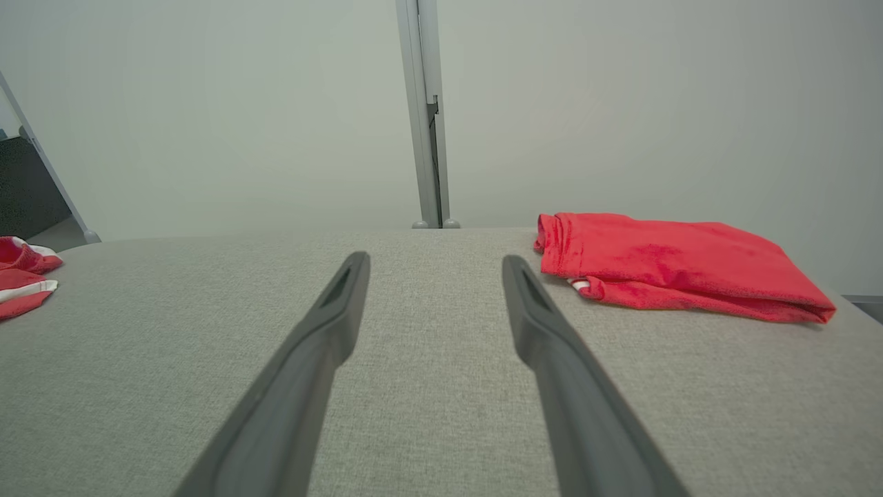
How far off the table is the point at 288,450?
5.5 inches
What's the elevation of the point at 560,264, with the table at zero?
0.7 inches
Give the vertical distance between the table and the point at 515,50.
7.2 inches
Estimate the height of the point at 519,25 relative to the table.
8.6 inches
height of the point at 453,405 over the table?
0.0 inches
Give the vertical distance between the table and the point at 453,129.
2.2 inches
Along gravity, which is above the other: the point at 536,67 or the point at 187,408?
the point at 536,67
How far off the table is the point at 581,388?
5.4 inches
